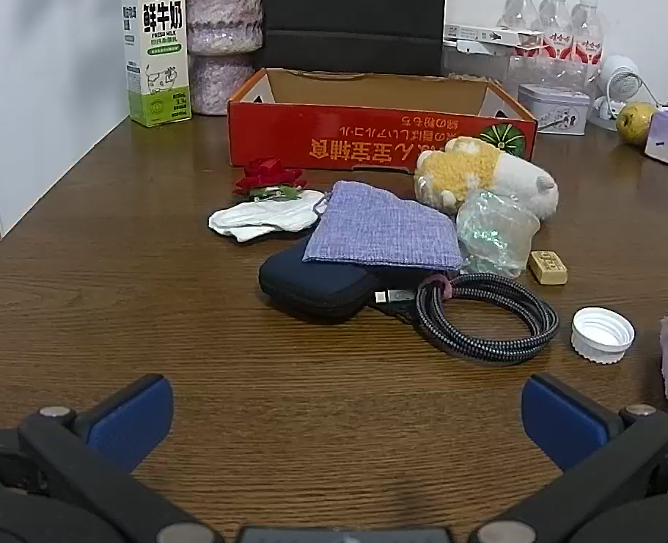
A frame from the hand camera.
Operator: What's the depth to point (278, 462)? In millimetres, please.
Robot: 241
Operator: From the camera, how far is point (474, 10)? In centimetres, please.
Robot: 80.7
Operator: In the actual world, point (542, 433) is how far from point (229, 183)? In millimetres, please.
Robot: 459
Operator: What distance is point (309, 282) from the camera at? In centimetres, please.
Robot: 32.5
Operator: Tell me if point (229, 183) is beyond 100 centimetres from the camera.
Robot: no
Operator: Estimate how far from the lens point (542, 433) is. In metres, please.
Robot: 0.126
